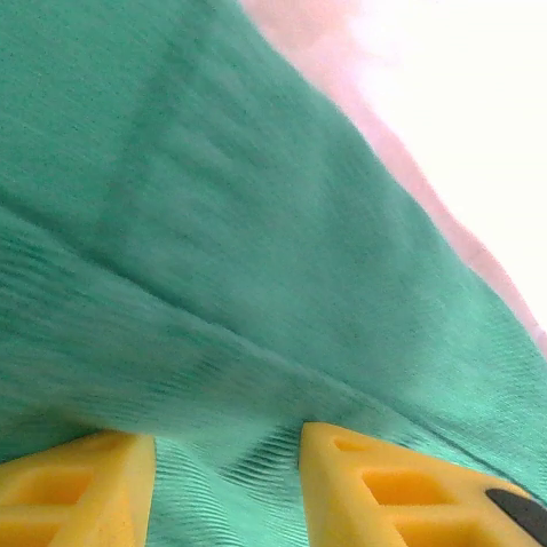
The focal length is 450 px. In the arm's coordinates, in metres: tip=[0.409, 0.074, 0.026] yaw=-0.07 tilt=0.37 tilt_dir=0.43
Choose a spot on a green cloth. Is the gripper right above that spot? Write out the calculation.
Green cloth: at (129, 231)
Where the gripper would land: (226, 442)
Error right in the image ≈ -0.018 m
Error up in the image ≈ 0.046 m
Image right, in the arm's axes = (cos(yaw), sin(yaw)) = (cos(-0.07), sin(-0.07)) = (0.998, -0.070)
Image up, in the arm's axes = (-sin(yaw), cos(yaw)) = (0.070, 0.998)
Move = error right × image right + error up × image up = -0.018 × (0.998, -0.070) + 0.046 × (0.070, 0.998) = (-0.015, 0.047) m
New position = tip + move = (0.409, 0.074) + (-0.015, 0.047) = (0.394, 0.121) m
Distance to move = √((-0.015)² + 0.047²) = 0.049 m
Lined up (within 0.02 m)? 0.049 ≥ 0.02, so no
